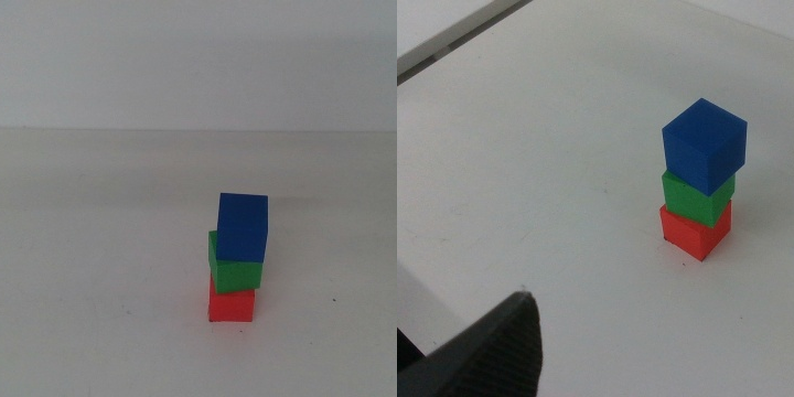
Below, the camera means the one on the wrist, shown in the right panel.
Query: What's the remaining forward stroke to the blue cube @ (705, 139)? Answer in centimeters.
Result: Around 28.0 centimeters
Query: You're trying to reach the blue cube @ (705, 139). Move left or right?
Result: Right
